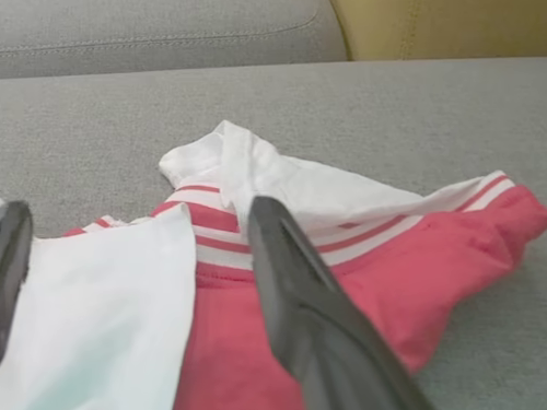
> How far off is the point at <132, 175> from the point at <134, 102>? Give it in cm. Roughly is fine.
9 cm
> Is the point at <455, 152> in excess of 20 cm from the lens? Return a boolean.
True
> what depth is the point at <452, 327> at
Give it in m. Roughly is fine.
0.23 m
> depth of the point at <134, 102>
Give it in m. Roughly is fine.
0.36 m
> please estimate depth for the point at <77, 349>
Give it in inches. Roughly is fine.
6 in
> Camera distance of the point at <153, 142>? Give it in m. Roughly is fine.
0.31 m
